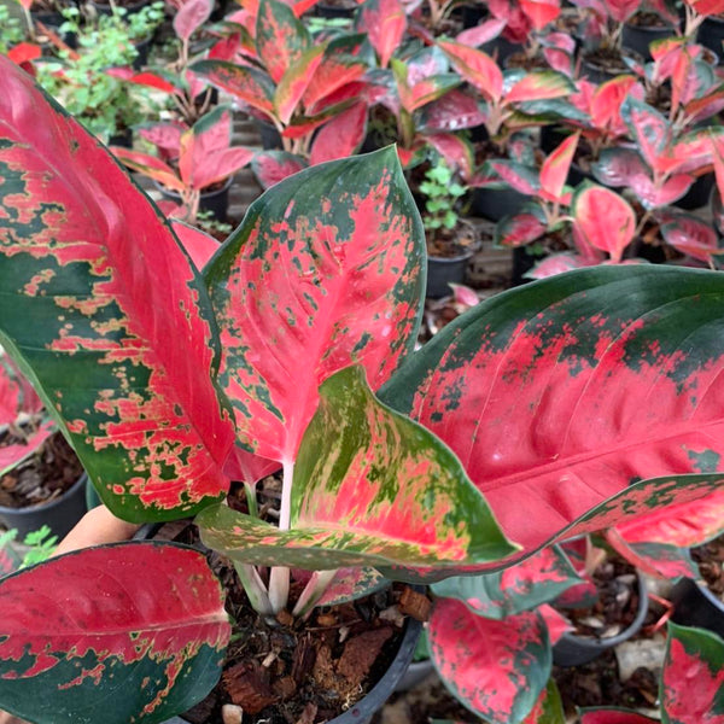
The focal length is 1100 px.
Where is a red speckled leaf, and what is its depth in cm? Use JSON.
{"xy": [365, 496], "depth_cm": 45.2}
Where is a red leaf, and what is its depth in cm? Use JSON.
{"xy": [314, 293], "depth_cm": 54.0}
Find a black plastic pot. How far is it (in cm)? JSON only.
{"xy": [597, 646], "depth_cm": 87.4}
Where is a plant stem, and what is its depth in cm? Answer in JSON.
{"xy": [284, 525], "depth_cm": 55.6}
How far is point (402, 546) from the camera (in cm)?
42.1
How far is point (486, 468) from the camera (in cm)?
51.0
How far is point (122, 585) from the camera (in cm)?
52.2
